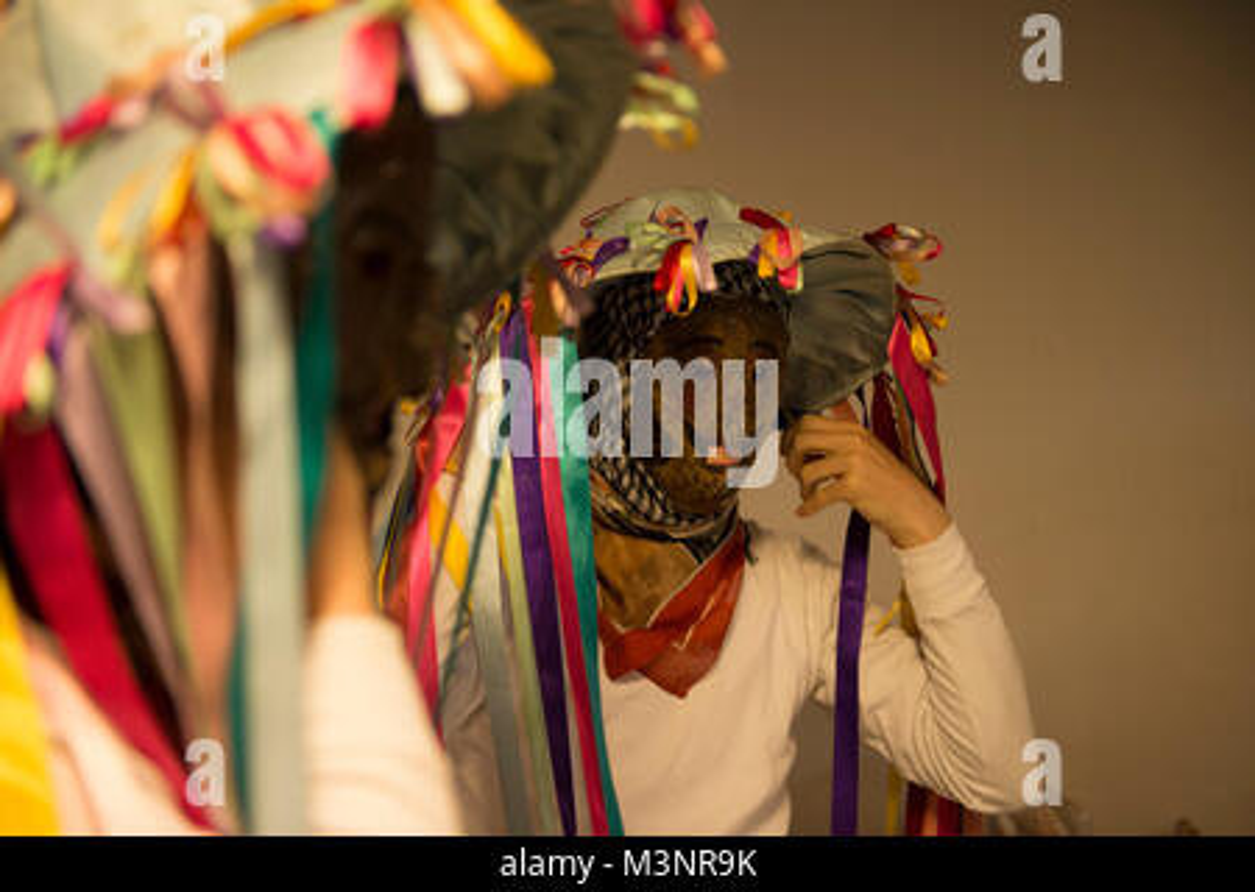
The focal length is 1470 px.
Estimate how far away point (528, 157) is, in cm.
116.3
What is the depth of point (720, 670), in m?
1.648
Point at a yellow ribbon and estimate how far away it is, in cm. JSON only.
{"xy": [171, 196], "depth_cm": 89.6}
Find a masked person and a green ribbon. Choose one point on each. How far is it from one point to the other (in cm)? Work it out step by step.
Masked person: pixel (748, 581), depth ≈ 172.5 cm
Green ribbon: pixel (266, 547), depth ≈ 89.6 cm
Difference across the image ≈ 37.6 cm
Depth difference = 172.5 - 89.6 = 82.9 cm
Total distance = √(difference across the image² + depth difference²) = √(37.6² + 82.9²) = 91.0 cm
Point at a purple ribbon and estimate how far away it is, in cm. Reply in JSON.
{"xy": [542, 581], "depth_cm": 143.4}
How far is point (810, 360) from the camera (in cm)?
178.4
